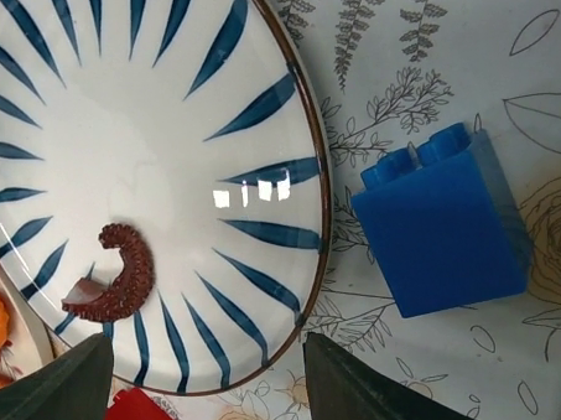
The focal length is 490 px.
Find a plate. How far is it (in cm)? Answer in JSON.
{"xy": [144, 104], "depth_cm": 19.2}
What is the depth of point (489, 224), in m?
0.115
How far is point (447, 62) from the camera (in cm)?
13.3
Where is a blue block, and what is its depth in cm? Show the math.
Location: (441, 222)
Endpoints: (374, 255), (512, 198)
Apparent span = sqrt((512 - 374)**2 + (255 - 198)**2) = 149 px
Real span ~ 4.0 cm
Depth = focal length * real span / apparent span = 490 * 4.0 / 149 = 13.2 cm
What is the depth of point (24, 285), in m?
0.271
